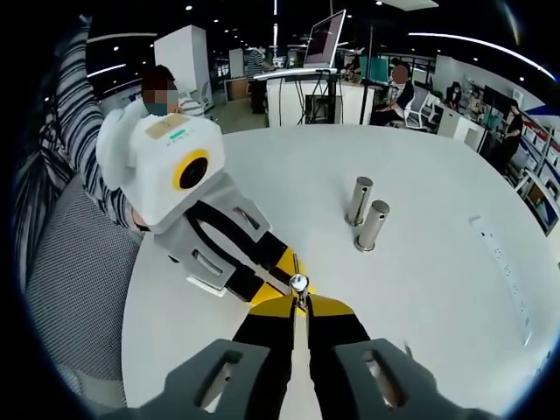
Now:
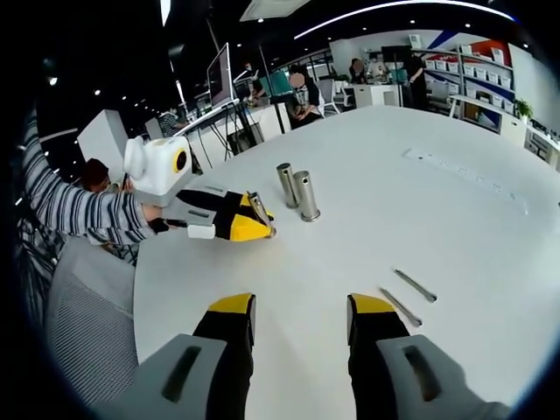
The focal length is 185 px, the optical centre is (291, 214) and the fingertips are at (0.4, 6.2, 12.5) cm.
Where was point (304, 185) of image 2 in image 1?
[378, 218]
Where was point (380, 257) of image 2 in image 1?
[400, 325]
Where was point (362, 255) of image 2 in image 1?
[389, 315]
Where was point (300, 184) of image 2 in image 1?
[375, 216]
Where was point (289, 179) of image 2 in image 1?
[363, 198]
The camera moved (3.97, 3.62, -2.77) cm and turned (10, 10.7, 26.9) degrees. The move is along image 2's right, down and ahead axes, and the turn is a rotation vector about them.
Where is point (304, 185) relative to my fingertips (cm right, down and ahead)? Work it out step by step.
In image 1: (378, 218)
Lens distortion: too large to triangulate
Depth: about 21.0 cm
Right of the camera = (x - centre x) * depth / focal length = (304 - 291) * 21.0 / 185 = 1.5 cm
Down from the camera = (y - centre y) * depth / focal length = (185 - 214) * 21.0 / 185 = -3.3 cm
Offset = (right, down, depth) - fingertips = (1.5, -3.3, 21.0) - (0.4, 6.2, 12.5) = (1.1, -9.5, 8.5) cm
Between the fingers? no
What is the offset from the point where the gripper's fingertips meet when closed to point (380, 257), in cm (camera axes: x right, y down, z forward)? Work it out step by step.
In image 1: (400, 325)
Lens distortion: too large to triangulate
Depth: about 17.3 cm
Right of the camera: about 9.2 cm
Down from the camera: about 4.5 cm
Offset = (right, down, depth) - fingertips = (9.2, 4.5, 17.3) - (0.4, 6.2, 12.5) = (8.8, -1.7, 4.8) cm
Between the fingers? no
